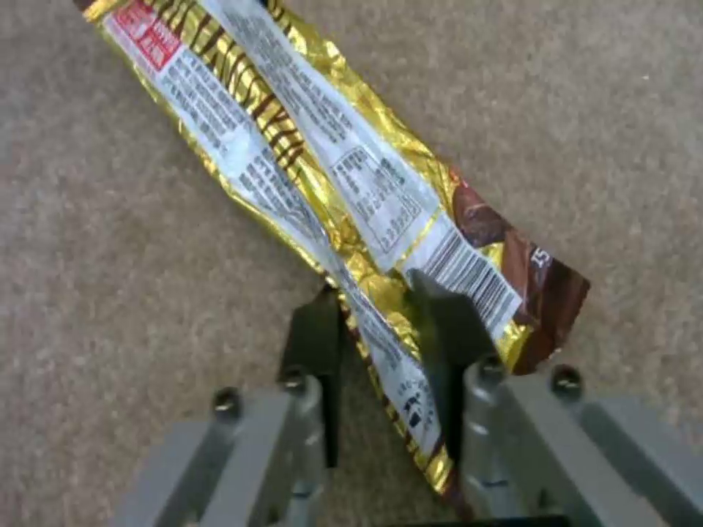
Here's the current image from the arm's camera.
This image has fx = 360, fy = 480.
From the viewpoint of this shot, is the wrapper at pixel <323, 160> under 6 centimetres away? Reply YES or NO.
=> NO.
